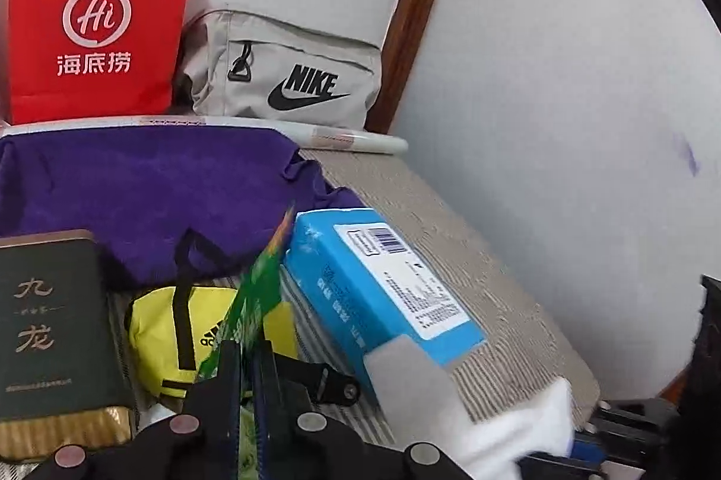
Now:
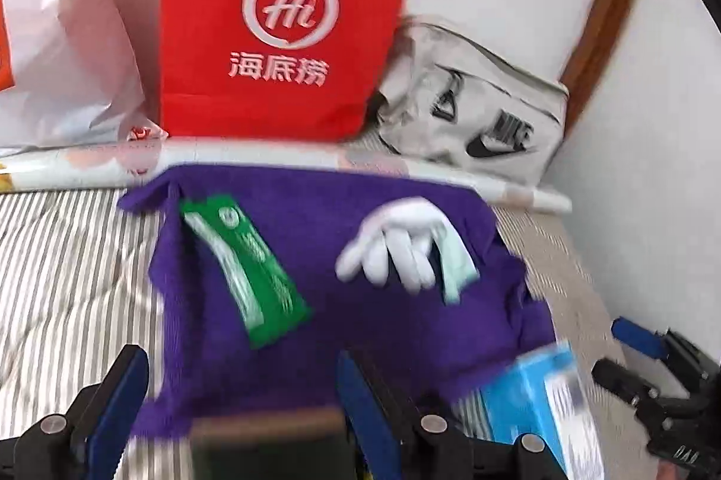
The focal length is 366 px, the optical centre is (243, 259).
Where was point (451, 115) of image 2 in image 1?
[247, 76]
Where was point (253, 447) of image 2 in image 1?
[15, 249]
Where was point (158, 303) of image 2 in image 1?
out of view
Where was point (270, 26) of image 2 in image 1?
[83, 32]
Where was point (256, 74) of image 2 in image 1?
[76, 70]
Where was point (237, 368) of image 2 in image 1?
hidden
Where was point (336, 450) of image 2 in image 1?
[80, 251]
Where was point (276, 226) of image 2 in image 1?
[86, 169]
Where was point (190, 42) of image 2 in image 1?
[27, 53]
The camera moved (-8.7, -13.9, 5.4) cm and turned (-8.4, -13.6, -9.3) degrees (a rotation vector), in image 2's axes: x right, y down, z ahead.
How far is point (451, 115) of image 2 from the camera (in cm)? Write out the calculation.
Match in image 1: (247, 76)
Lens distortion: too large to triangulate
Depth by eye ≈ 35.0 cm
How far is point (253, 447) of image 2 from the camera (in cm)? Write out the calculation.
Match in image 1: (15, 249)
Lens distortion: too large to triangulate
Depth by eye ≈ 15.1 cm
